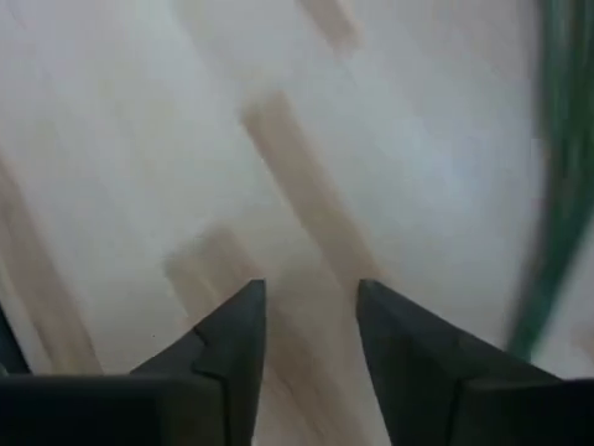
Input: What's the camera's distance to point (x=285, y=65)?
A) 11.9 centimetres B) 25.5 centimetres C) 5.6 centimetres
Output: A
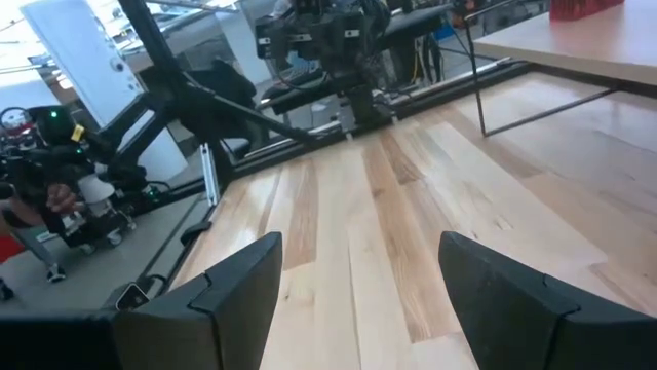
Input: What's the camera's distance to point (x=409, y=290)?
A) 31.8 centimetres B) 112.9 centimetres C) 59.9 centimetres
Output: A
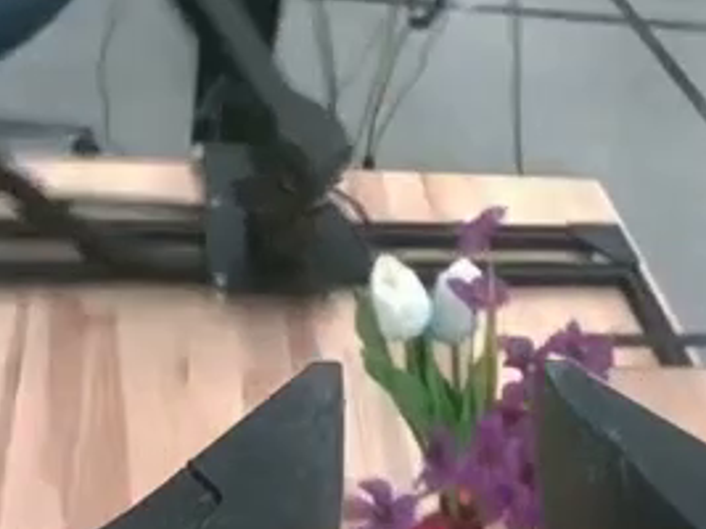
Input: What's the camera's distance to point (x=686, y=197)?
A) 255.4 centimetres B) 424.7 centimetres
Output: A
